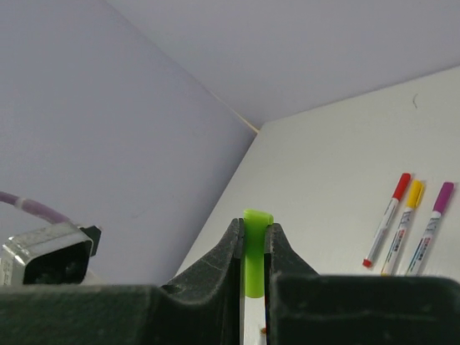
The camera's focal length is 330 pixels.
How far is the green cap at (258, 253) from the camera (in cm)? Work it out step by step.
Physical size: about 3.9 cm
Edge pixels: (258, 211), (258, 296)
Apparent size = 296 - 211 = 85 px
Depth = focal length * physical size / apparent size = 330 * 3.9 / 85 = 15.1 cm
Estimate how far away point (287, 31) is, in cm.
60.8
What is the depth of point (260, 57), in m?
0.70
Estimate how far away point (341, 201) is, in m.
0.52
